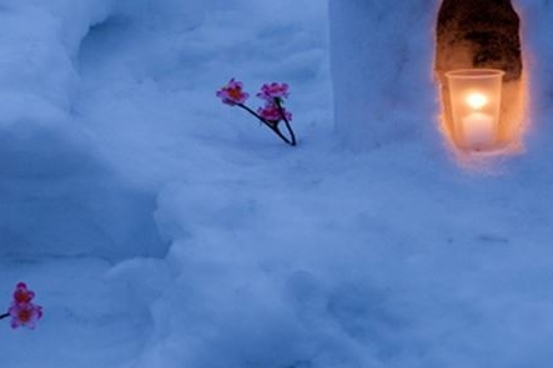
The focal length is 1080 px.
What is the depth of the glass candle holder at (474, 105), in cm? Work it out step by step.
Edges: (474, 68), (474, 152)
True size ≈ 26.2 cm
Apparent size = 152 − 68 = 84 px
Distance from the camera = focal length × true size ÷ apparent size = 1080 × 26.2 ÷ 84 = 336.9 cm
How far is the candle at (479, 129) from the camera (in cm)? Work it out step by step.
Edges: (479, 112), (479, 151)
True size ≈ 12.2 cm
Apparent size = 151 − 112 = 39 px
Distance from the camera = focal length × true size ÷ apparent size = 1080 × 12.2 ÷ 39 = 337.8 cm
